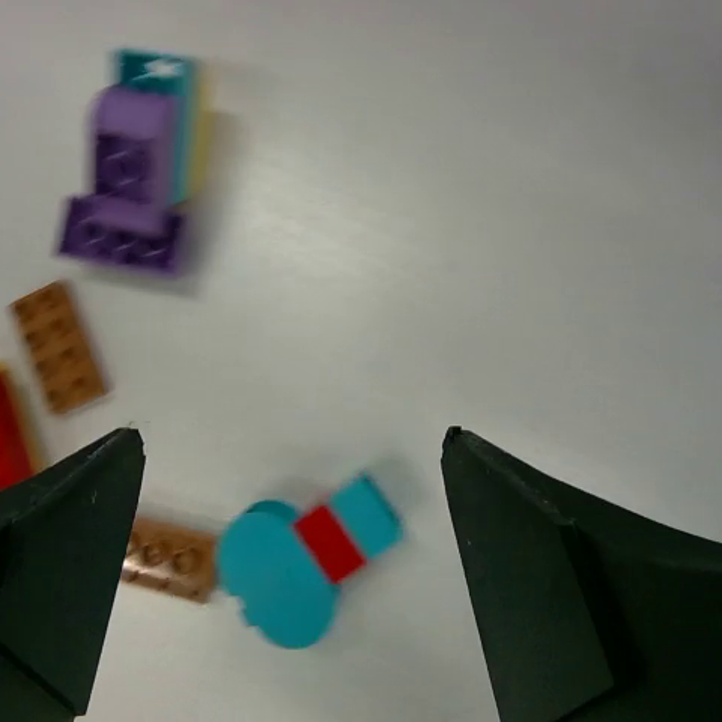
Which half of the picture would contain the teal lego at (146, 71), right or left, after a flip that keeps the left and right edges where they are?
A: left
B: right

A

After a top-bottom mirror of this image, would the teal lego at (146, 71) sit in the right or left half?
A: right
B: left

B

